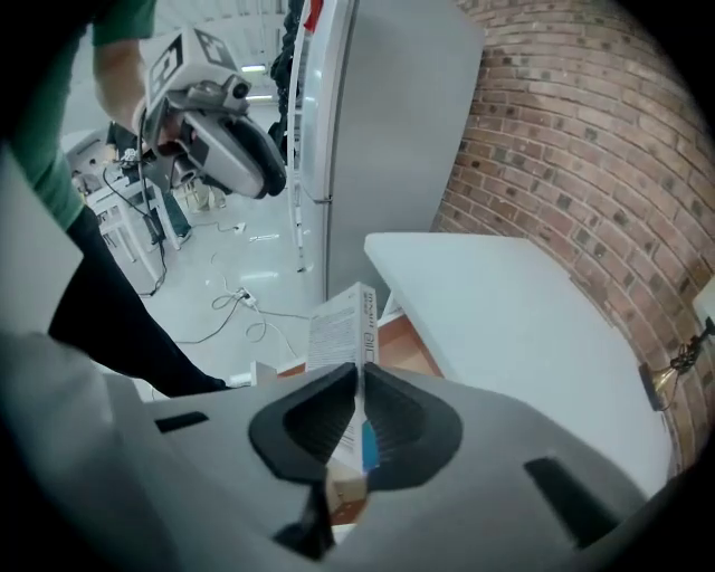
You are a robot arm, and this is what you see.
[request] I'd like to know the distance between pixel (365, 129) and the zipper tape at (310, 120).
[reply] I don't see any zipper tape in this image.
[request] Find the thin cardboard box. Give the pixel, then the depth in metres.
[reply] (339, 327), 0.136 meters
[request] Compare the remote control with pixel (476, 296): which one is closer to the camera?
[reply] I can't find the remote control in this picture.
